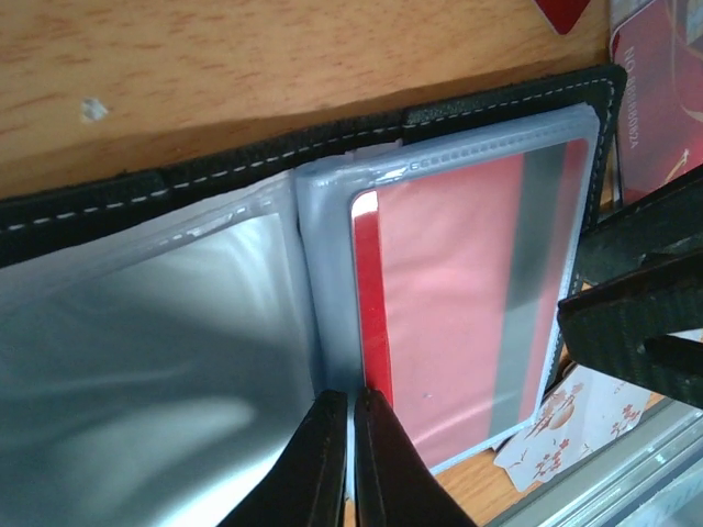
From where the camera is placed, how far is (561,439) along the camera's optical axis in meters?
0.171

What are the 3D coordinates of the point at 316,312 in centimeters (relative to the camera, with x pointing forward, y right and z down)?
(7.9, -0.6, 1.0)

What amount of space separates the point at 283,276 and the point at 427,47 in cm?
4.8

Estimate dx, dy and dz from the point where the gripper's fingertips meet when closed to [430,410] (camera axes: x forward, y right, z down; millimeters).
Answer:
(8, 19, 2)

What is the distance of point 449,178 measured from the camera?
76 millimetres

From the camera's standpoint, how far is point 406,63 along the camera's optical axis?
0.249 ft

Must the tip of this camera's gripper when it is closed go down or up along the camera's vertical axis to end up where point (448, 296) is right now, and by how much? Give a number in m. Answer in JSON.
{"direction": "up", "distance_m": 0.026}

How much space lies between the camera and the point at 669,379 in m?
0.081

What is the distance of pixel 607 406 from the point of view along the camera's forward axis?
0.581ft

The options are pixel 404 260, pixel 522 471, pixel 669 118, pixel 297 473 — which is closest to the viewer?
pixel 297 473

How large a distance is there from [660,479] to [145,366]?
319 mm

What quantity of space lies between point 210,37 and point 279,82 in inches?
0.47

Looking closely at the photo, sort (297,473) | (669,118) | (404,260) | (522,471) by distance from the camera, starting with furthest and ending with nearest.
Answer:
(522,471)
(669,118)
(404,260)
(297,473)

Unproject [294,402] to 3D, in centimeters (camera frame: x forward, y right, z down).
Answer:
(8.8, -1.1, 2.9)

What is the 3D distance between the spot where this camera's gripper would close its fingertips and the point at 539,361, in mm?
54

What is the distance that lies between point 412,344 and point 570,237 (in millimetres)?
44

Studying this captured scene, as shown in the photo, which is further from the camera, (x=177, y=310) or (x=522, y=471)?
(x=522, y=471)

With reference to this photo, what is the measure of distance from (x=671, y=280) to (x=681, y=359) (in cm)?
1.9

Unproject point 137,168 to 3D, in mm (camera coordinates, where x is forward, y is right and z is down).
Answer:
(65, -32, -14)

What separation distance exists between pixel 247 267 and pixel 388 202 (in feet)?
0.084

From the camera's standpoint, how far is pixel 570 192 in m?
0.090

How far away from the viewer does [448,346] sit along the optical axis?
0.096 meters

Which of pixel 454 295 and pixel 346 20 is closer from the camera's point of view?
pixel 346 20

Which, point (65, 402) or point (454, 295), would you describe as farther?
point (454, 295)

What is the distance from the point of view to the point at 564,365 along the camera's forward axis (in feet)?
0.495

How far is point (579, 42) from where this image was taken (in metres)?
0.090

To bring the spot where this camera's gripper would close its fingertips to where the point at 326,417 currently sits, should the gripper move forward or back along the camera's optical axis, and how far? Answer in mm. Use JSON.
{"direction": "back", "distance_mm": 18}
